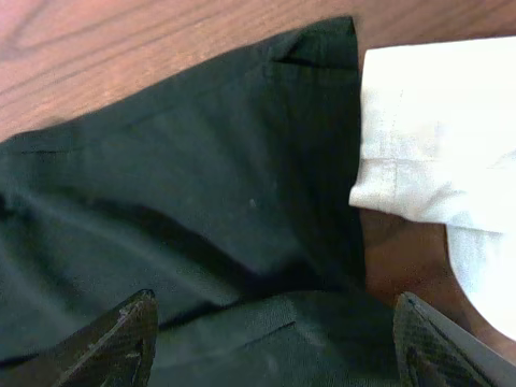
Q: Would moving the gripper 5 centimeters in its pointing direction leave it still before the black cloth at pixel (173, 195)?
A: yes
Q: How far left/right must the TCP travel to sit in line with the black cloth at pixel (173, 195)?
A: left by 5.8 centimeters
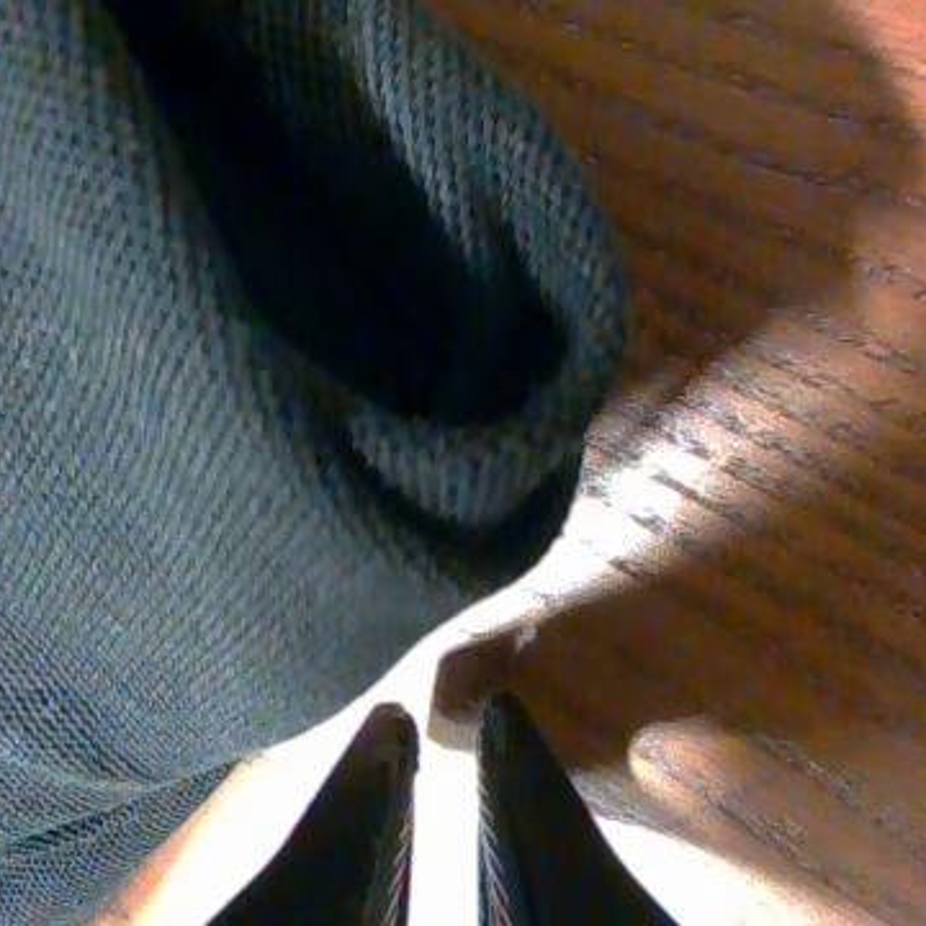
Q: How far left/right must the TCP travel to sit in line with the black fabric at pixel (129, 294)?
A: left by 2.8 centimeters
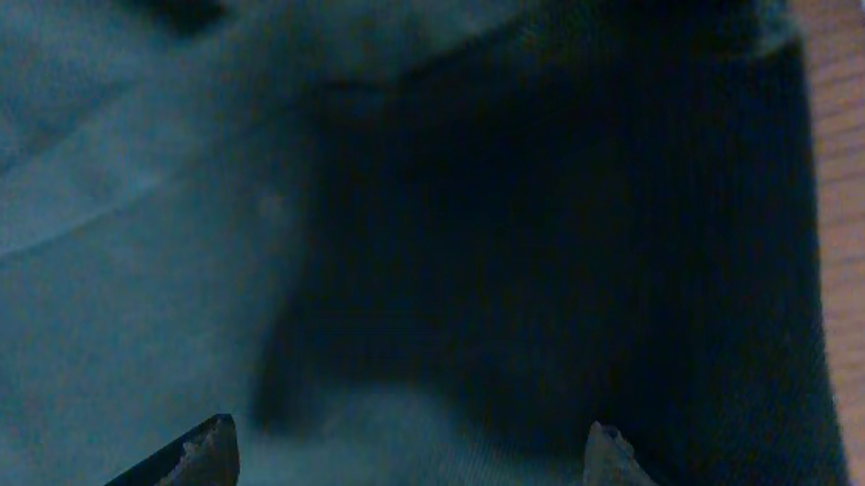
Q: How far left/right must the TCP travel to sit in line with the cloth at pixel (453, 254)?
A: right by 0.8 centimeters
